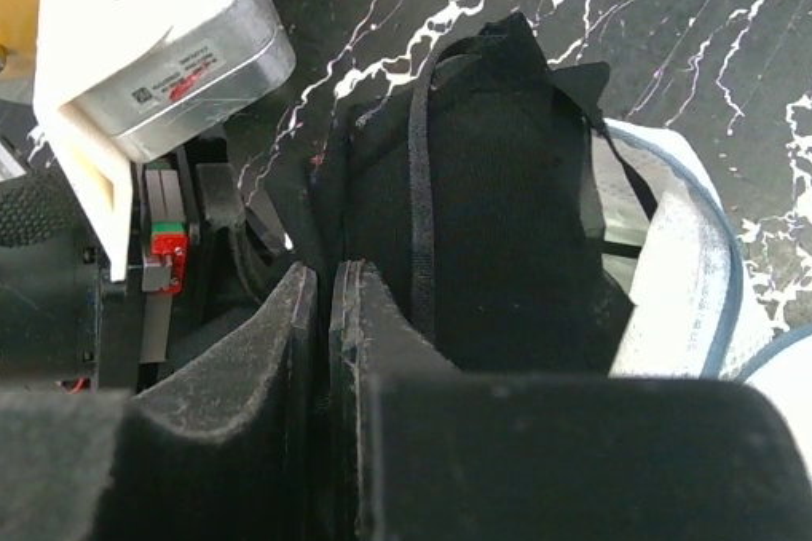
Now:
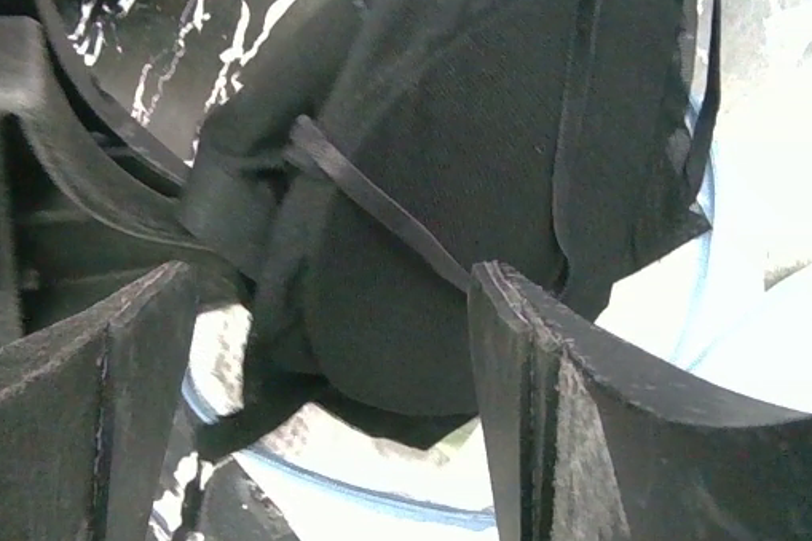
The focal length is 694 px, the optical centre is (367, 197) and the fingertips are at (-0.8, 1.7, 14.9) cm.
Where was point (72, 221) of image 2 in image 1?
[237, 301]
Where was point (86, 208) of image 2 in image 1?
[251, 292]
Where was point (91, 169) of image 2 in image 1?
[256, 265]
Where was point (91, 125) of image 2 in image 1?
[250, 235]
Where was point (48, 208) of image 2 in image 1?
[225, 293]
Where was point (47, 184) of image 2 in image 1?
[231, 275]
